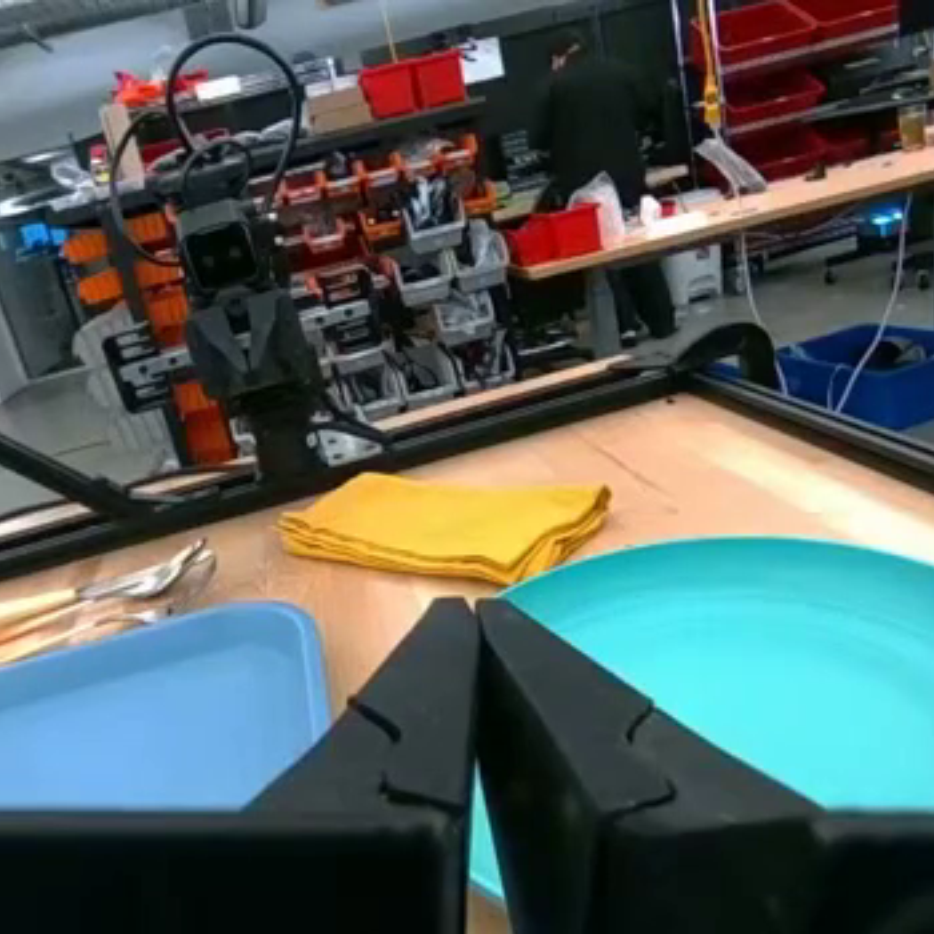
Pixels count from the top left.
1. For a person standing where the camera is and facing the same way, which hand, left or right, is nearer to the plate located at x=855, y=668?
Right.
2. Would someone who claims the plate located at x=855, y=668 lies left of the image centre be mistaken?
Yes.
